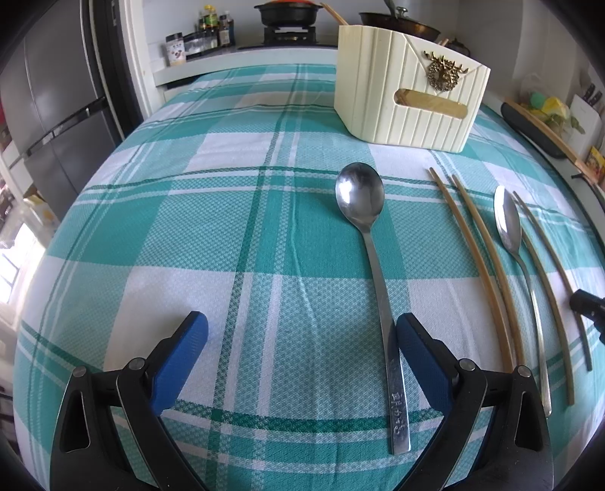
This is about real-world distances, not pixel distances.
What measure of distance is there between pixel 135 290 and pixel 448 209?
23.9 cm

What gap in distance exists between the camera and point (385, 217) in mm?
157

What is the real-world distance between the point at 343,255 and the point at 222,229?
0.263 ft

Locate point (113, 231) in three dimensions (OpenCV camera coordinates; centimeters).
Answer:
(-15.8, -1.6, 15.0)

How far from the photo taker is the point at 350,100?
0.680 feet

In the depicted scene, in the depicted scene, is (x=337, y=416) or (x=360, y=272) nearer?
(x=337, y=416)

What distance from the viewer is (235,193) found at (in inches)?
6.67

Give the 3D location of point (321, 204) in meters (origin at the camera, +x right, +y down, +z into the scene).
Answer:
(0.015, -0.032, 0.163)

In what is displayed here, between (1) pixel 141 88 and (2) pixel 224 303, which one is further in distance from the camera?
(1) pixel 141 88

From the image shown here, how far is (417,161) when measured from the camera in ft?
0.669

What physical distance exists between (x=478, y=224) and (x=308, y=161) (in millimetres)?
157

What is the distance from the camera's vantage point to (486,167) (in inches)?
8.56

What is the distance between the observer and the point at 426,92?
0.165m

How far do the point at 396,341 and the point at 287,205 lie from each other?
0.369ft

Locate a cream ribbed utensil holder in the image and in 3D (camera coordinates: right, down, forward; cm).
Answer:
(410, 92), at (10.5, -15.1, 16.8)

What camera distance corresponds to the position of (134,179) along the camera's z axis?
0.190 meters

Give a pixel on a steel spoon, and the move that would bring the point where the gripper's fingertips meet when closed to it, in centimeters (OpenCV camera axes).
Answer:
(373, 249), offset (4.5, -3.5, 0.9)

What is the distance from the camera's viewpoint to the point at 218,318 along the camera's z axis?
11.4cm

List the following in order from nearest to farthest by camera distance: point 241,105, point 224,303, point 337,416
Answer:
point 337,416, point 224,303, point 241,105

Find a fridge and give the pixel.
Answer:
[56,101]
